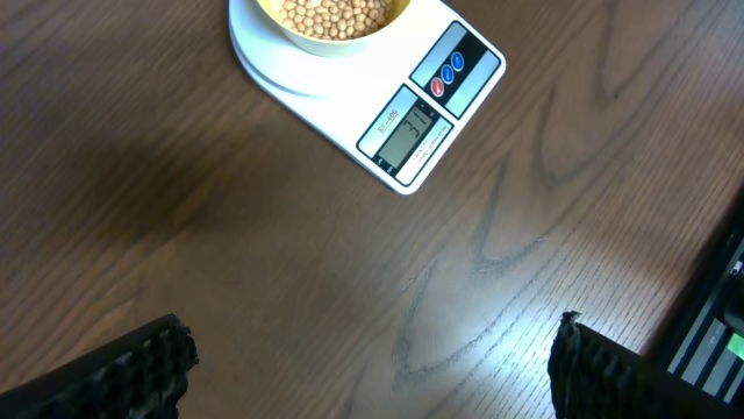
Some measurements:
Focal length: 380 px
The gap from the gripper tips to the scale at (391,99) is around 24.6 centimeters.
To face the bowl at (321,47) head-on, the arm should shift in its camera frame up.
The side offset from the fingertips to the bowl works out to 3.7 centimeters to the left.
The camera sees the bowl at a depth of 26.1 centimeters.
